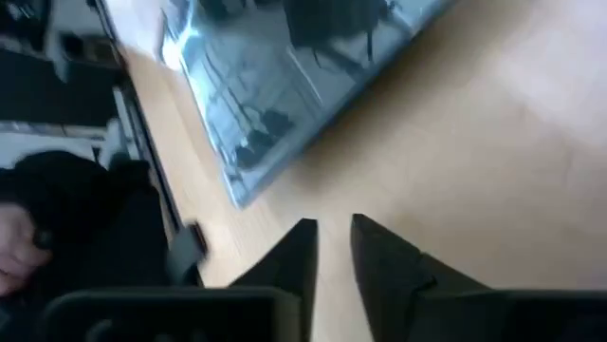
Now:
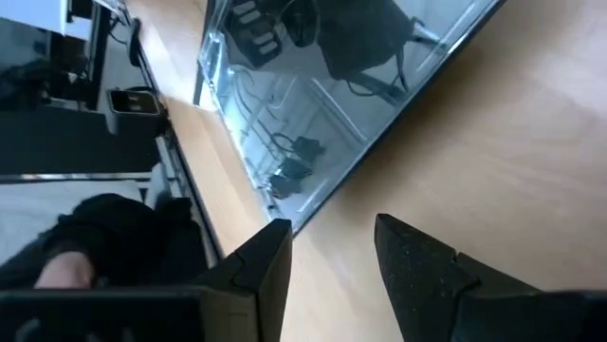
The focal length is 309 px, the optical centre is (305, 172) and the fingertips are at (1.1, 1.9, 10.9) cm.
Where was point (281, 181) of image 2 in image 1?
[247, 154]
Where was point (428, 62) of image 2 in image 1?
[395, 40]
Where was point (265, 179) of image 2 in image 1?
[230, 149]
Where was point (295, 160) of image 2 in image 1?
[262, 133]
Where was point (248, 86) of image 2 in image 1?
[218, 49]
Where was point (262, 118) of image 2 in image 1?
[232, 86]
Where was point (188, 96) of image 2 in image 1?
[151, 50]
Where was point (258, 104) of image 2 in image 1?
[229, 71]
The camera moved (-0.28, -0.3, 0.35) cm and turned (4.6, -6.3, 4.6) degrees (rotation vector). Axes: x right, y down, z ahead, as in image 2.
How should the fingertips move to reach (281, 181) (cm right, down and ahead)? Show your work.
Match in image 1: (247, 154)
Lens distortion: small
With the camera's turn undone = (247, 154) rotated by (-4.6, 6.3, -4.6) degrees = (281, 182)
Parallax in y = 182 − 181 = 1 px, too small to triangulate
Depth ≈ 14.2 cm
Right of the camera = (x − centre x) × depth / focal length = (281 − 305) × 14.2 / 309 = -1.1 cm
Down from the camera = (y − centre y) × depth / focal length = (181 − 172) × 14.2 / 309 = 0.4 cm
Offset = (right, down, depth) − fingertips = (-1.1, 0.4, 14.2) − (1.1, 1.9, 10.9) = (-2.2, -1.5, 3.3) cm
Would closing now pinch that exact spot? no
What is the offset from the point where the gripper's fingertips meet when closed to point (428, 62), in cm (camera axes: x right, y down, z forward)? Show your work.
Match in image 1: (395, 40)
Lens distortion: small
With the camera's turn undone = (395, 40) rotated by (-4.6, 6.3, -4.6) degrees = (420, 56)
Parallax in x = 420 − 428 = -8 px, too small to triangulate
Depth ≈ 9.2 cm
Right of the camera = (x − centre x) × depth / focal length = (428 − 305) × 9.2 / 309 = 3.7 cm
Down from the camera = (y − centre y) × depth / focal length = (62 − 172) × 9.2 / 309 = -3.3 cm
Offset = (right, down, depth) − fingertips = (3.7, -3.3, 9.2) − (1.1, 1.9, 10.9) = (2.6, -5.2, -1.7) cm
Would closing now pinch that exact spot? no
